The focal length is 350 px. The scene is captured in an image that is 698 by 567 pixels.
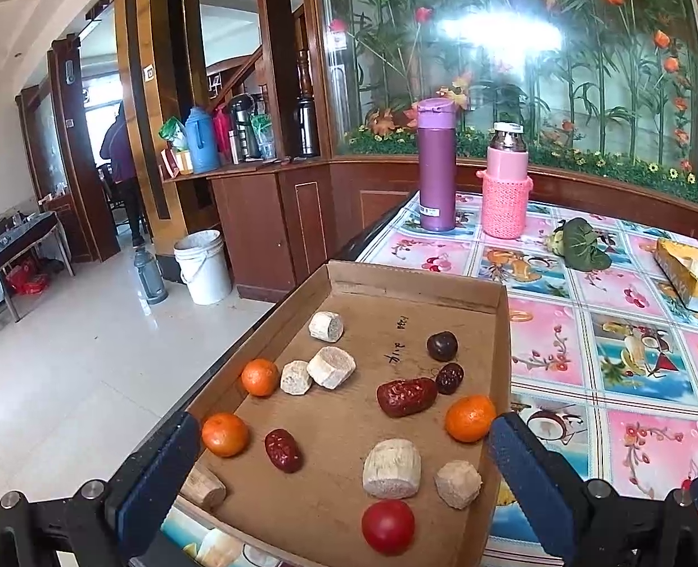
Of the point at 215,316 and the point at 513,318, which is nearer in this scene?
the point at 513,318

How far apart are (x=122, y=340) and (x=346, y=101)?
5.760ft

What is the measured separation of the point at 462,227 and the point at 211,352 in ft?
4.437

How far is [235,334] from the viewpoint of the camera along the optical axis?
5.404 feet

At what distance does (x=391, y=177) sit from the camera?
4.741ft

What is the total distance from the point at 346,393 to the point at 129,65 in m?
2.385

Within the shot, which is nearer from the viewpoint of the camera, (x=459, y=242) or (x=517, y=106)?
(x=459, y=242)

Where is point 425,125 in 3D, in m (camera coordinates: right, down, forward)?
(0.120, -0.252, 0.498)

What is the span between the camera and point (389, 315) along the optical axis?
35.9 cm

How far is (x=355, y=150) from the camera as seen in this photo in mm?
1506

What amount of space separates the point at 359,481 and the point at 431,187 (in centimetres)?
46.8

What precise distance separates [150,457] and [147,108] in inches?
89.41

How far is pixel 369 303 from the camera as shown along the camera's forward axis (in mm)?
383

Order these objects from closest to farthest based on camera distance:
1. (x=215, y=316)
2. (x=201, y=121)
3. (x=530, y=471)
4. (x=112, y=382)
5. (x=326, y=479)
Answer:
(x=530, y=471) < (x=326, y=479) < (x=112, y=382) < (x=201, y=121) < (x=215, y=316)

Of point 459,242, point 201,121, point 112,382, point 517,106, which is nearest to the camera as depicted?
point 459,242

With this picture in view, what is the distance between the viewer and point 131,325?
181.2 centimetres

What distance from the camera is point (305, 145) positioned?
162.3cm

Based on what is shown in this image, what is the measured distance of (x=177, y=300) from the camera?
2.011m

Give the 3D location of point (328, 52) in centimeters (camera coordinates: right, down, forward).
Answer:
(-8.8, -105.7, 131.9)

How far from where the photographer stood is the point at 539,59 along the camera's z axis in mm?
1023

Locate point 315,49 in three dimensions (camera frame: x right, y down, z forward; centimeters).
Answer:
(-14.5, -104.7, 128.1)

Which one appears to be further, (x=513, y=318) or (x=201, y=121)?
(x=201, y=121)

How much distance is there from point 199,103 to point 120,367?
1.635 meters
